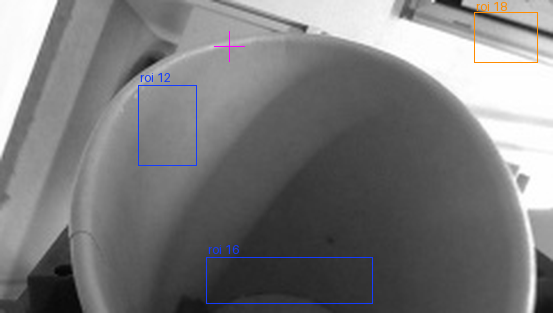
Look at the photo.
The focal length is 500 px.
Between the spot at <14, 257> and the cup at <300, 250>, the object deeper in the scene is the spot at <14, 257>.
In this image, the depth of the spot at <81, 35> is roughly 153 cm.
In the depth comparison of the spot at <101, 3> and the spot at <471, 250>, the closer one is the spot at <471, 250>.
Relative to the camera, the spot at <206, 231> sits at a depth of 13 cm.
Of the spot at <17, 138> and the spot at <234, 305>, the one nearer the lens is the spot at <234, 305>.
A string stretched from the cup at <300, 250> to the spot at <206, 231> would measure 3 cm.
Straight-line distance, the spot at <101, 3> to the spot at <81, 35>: 14 cm.
